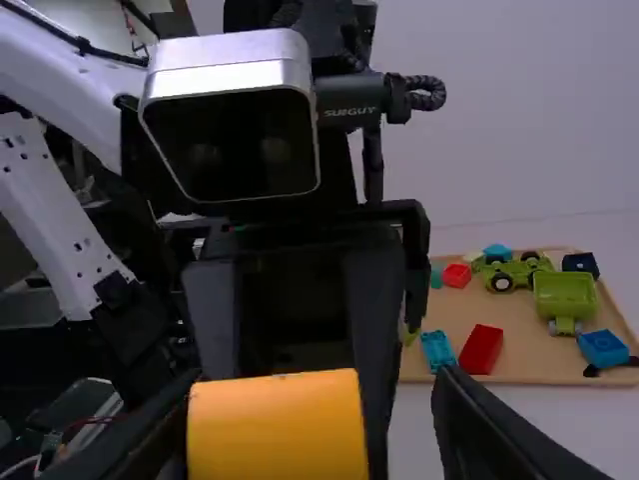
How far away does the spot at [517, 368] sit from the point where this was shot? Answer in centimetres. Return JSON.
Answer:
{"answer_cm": 43.6}
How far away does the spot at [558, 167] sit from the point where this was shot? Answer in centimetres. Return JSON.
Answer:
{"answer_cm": 66.9}
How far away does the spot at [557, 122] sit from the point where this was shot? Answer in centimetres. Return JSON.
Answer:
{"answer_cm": 63.7}
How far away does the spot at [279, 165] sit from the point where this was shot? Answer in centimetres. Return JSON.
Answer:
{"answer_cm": 11.3}
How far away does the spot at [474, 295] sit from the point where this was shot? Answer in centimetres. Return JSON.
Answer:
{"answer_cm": 56.3}
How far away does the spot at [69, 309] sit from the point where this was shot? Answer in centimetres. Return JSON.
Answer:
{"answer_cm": 38.0}
